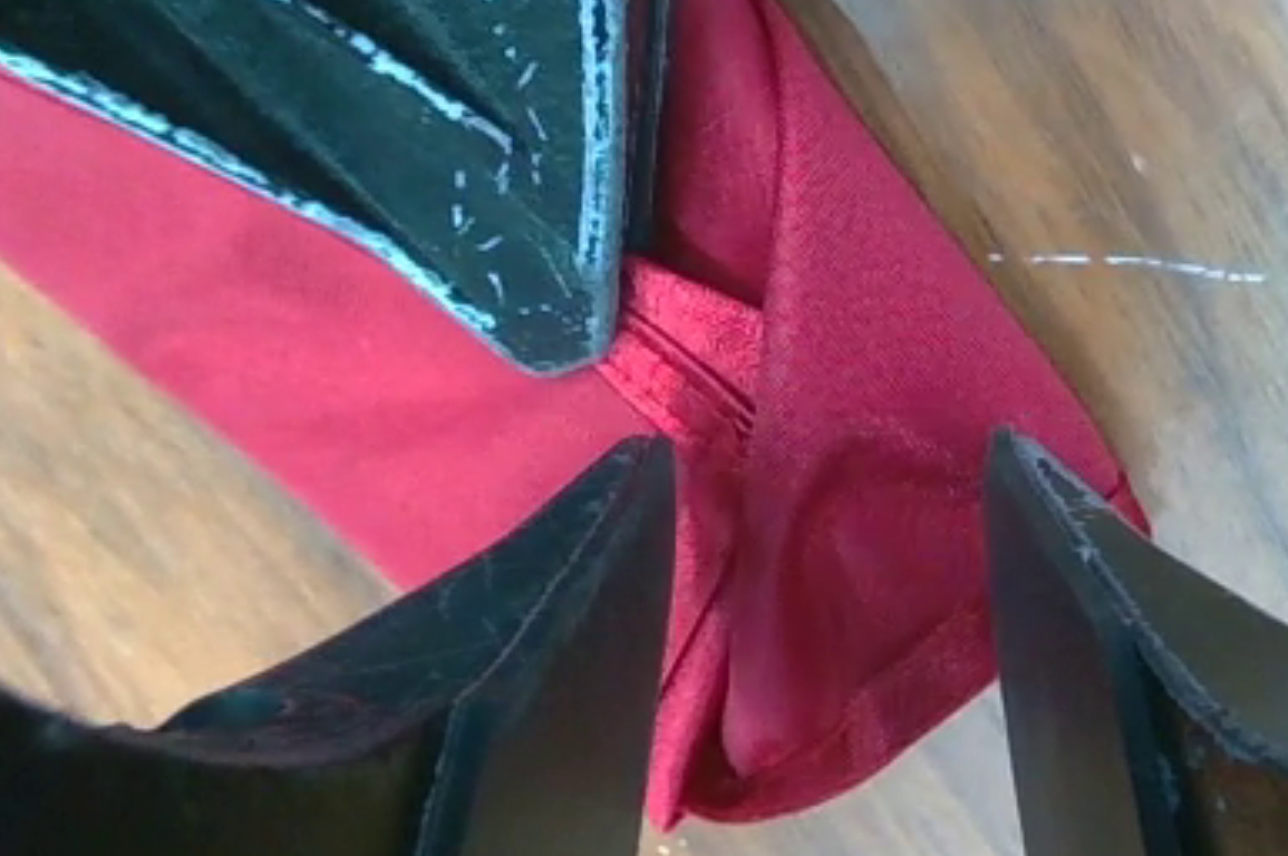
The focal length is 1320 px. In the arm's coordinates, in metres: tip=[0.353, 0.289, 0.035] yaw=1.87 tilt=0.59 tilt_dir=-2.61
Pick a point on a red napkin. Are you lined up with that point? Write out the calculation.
Red napkin: pixel (828, 366)
Spot straight below the gripper: (830, 444)
Gap right in the image ≈ 0.000 m
Gap up in the image ≈ 0.009 m
Image right, in the arm's axes = (cos(yaw), sin(yaw)) = (cos(1.87), sin(1.87)) = (-0.295, 0.956)
Image up, in the arm's axes = (-sin(yaw), cos(yaw)) = (-0.956, -0.295)
Move = gap right × image right + gap up × image up = 0.000 × (-0.295, 0.956) + 0.009 × (-0.956, -0.295) = (-0.009, -0.003) m
Goal = tip + move = (0.353, 0.289) + (-0.009, -0.003) = (0.344, 0.286) m
Distance to move = √((-0.009)² + (-0.003)²) = 0.009 m
Lined up (within 0.02 m)? 0.009 < 0.02, so yes
